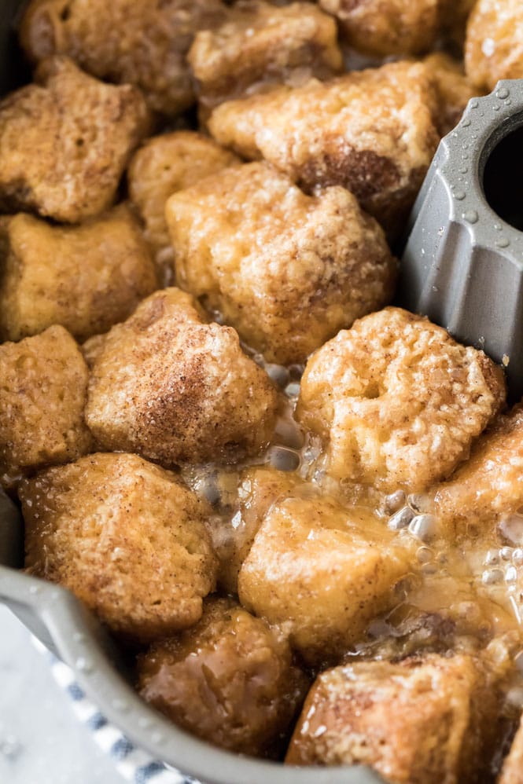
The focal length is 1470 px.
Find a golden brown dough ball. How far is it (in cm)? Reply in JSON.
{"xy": [344, 134], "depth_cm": 29.9}
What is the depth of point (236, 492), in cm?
28.9
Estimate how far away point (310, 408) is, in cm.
29.1
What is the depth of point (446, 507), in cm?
27.9
